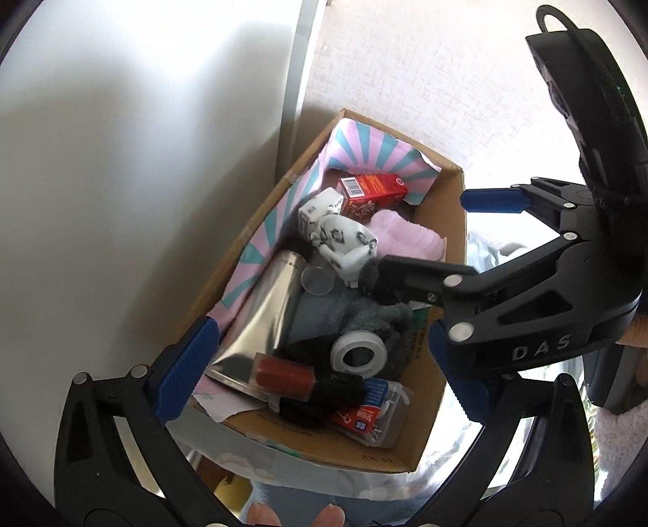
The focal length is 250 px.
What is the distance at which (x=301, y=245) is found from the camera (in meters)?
0.26

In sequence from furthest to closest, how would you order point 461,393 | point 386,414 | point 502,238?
point 502,238, point 386,414, point 461,393

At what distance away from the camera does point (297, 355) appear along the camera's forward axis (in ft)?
0.68

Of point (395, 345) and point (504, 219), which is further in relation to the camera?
point (504, 219)

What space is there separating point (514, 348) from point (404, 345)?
0.575 ft

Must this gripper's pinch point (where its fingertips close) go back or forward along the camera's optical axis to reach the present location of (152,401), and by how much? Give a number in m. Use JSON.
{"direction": "back", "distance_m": 0.079}

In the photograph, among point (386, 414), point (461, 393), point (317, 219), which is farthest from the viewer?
point (317, 219)

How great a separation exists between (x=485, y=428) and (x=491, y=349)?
26 millimetres

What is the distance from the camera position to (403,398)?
0.609ft

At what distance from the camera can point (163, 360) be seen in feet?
0.23

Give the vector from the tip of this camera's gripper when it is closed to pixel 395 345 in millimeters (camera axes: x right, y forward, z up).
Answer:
(69, 88, -39)

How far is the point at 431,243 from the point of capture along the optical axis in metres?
0.24

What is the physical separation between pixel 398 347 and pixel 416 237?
0.11 meters

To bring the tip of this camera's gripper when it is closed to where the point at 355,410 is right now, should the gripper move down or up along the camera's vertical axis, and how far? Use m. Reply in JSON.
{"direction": "down", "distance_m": 0.087}

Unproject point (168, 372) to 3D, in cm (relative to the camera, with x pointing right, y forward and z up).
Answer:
(-4.9, 6.3, -3.3)

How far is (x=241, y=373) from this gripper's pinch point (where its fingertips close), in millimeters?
105

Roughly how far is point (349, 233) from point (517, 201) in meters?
0.15

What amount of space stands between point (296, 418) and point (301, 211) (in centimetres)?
19.8

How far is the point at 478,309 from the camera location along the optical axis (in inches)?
3.25

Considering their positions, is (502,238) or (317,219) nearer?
(317,219)

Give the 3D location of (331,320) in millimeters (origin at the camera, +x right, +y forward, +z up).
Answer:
(7, 222, -48)

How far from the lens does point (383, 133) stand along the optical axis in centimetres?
27.6

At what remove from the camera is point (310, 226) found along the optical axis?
251mm

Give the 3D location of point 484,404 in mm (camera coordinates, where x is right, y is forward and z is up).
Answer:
(51, 57, -43)

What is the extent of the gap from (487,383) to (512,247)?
42.5cm

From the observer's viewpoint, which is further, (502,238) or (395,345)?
(502,238)

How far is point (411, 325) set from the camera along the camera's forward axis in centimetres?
23.2
